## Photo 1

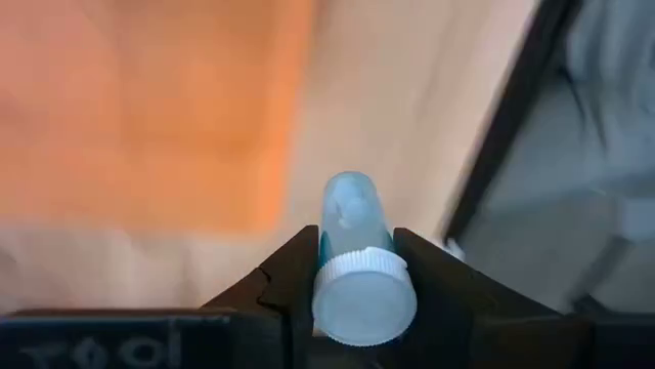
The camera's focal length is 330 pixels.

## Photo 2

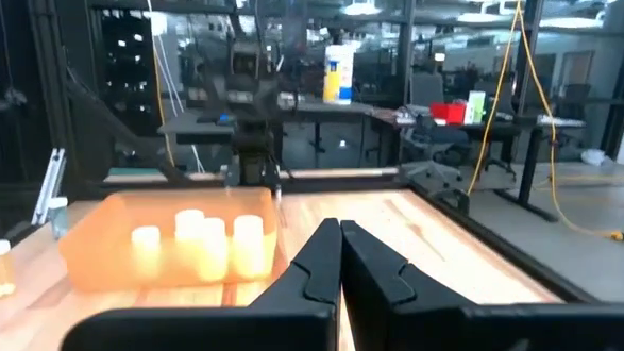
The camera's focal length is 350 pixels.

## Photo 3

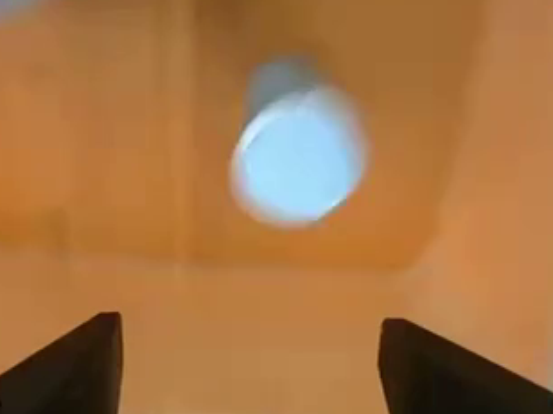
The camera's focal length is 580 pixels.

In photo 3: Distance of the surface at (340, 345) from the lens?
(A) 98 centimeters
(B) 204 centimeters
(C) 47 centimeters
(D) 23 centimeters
D
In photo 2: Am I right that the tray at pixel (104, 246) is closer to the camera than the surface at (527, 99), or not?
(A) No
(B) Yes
B
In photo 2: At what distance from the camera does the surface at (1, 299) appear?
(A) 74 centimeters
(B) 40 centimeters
B
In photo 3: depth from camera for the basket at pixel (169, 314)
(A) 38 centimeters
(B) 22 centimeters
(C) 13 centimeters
B
